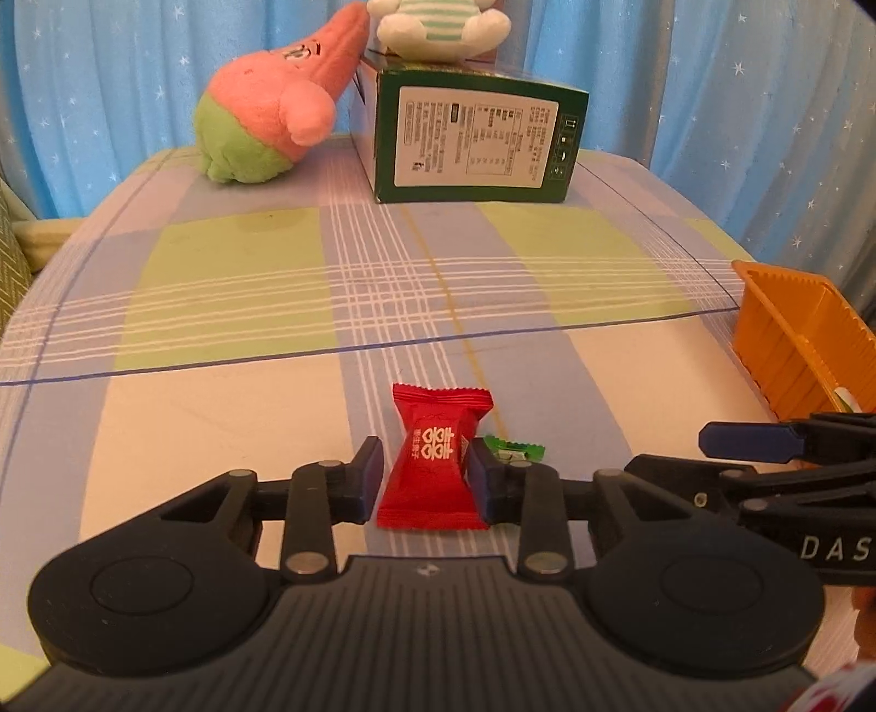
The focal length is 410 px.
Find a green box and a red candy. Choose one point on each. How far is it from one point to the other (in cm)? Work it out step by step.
Green box: at (436, 132), depth: about 32.5 cm
Red candy: at (427, 493), depth: about 16.1 cm
Difference in the image plane: about 24.8 cm
Depth difference = 32.5 - 16.1 = 16.4 cm
Straight-line distance = sqrt(difference in the image plane^2 + depth difference^2) = sqrt(24.8^2 + 16.4^2) = 29.7 cm
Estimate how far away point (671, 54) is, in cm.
49.6
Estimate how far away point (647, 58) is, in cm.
48.1
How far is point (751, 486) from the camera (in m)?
0.091
